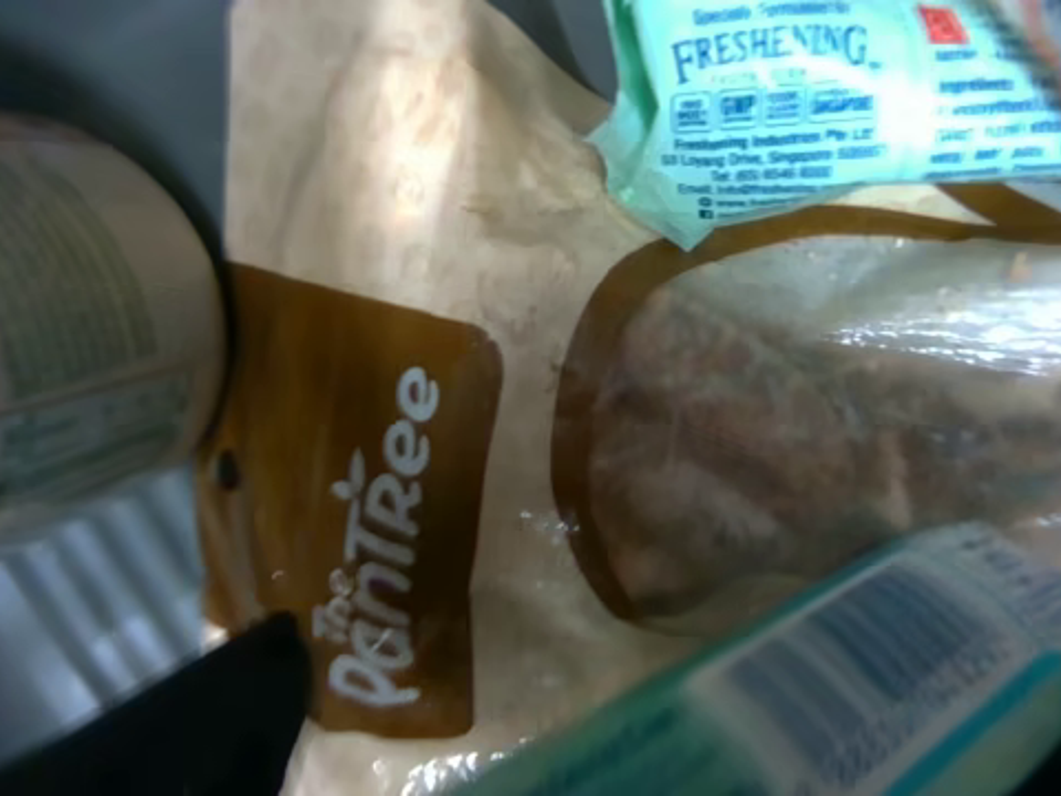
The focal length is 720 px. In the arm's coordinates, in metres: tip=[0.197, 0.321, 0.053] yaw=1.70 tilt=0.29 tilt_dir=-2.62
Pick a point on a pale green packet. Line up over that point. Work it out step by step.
Pale green packet: at (920, 677)
Spot straight below the gripper: (609, 626)
Error right in the picture ~ 0.032 m
Error up in the picture ~ 0.014 m, after correcting for the viewing angle (in raw pixels, the point is below the landing spot)
Picture right, in the arm's axes = (cos(yaw), sin(yaw)) = (cos(1.70), sin(1.70)) = (-0.129, 0.992)
Picture up, in the arm's axes = (-sin(yaw), cos(yaw)) = (-0.992, -0.129)
Move = error right * picture right + error up * picture up = 0.032 * (-0.129, 0.992) + 0.014 * (-0.992, -0.129) = (-0.018, 0.030) m
Target = tip + move = (0.197, 0.321) + (-0.018, 0.030) = (0.179, 0.351) m
Length of the move = sqrt((-0.018)**2 + 0.030**2) = 0.035 m
Already lined up (within 0.02 m)? 0.035 >= 0.02, so no
